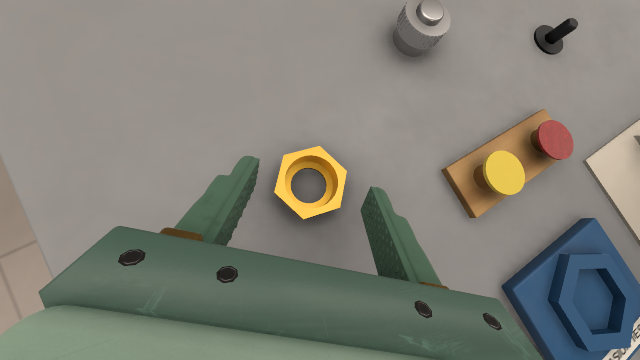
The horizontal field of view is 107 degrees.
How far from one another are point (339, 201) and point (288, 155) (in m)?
0.050

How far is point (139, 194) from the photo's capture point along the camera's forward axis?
16.9 centimetres

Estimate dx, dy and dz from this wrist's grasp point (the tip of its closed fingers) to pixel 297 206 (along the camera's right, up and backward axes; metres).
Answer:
(-0.011, -0.015, -0.015)

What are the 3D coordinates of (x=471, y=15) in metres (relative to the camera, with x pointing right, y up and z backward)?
(0.167, 0.182, -0.262)

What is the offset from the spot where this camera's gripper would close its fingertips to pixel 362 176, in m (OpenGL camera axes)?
(0.041, 0.007, -0.049)

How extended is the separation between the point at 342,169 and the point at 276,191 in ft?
0.169

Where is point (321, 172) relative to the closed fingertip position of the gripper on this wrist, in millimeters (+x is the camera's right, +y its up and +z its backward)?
(6, 10, -40)

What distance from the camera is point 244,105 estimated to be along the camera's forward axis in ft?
0.642

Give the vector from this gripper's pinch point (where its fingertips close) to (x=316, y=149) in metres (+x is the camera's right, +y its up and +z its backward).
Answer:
(0.002, 0.027, -0.025)

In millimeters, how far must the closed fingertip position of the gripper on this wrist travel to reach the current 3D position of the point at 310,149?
36

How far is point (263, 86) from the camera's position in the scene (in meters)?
0.202

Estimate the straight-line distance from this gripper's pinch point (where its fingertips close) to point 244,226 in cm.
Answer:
6.5

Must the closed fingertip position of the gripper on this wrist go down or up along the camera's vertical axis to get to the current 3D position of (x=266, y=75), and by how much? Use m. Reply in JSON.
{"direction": "up", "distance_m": 0.094}

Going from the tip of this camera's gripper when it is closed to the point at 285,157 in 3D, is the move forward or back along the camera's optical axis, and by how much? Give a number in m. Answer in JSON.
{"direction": "forward", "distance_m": 0.020}

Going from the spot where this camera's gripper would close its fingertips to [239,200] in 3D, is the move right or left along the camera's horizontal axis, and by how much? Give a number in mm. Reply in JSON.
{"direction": "left", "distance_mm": 32}

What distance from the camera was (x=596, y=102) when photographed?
27.0cm

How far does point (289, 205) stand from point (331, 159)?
4.7 cm

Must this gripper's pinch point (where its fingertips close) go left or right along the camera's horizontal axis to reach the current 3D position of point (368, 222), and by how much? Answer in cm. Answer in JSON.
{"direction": "right", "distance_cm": 3.3}

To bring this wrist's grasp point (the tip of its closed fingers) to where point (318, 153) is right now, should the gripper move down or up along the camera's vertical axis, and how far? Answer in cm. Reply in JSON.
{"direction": "up", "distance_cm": 2.4}

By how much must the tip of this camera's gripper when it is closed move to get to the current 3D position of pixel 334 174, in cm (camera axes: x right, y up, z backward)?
(1.6, 0.8, -3.0)
